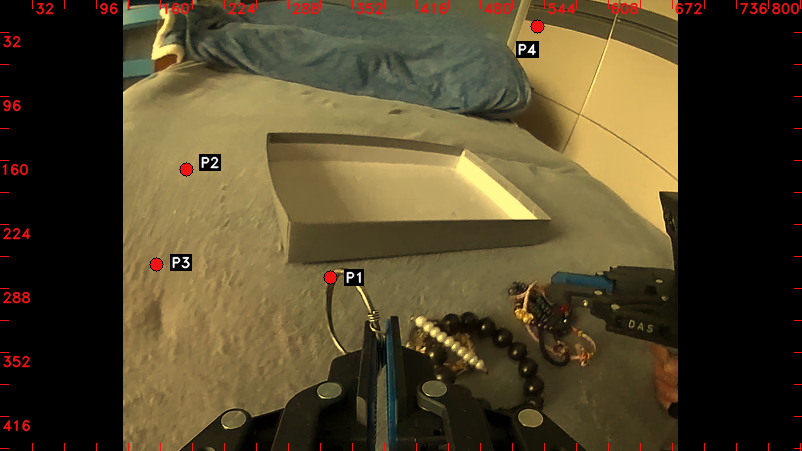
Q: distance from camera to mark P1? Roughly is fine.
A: 0.17 metres
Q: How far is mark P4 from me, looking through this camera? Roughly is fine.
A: 1.62 metres
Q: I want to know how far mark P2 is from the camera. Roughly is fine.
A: 0.28 metres
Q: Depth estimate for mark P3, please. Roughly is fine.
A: 0.17 metres
